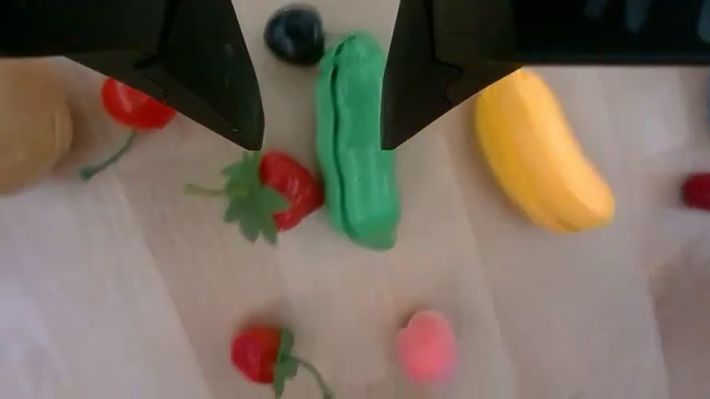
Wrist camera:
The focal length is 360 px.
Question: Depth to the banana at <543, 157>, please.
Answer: It's roughly 14.8cm from the lens.

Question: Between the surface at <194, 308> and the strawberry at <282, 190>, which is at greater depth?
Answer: It would be the surface at <194, 308>.

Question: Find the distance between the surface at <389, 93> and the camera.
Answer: It's 8.9cm away.

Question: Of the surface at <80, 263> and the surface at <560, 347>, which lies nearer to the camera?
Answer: The surface at <80, 263> is in front.

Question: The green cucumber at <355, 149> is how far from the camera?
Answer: Around 13.7cm.

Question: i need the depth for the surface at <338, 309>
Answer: The camera is 16.7cm from the surface at <338, 309>.

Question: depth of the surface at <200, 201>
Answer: Estimated at 15.1cm.

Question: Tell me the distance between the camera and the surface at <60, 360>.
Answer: 14.6cm, roughly.

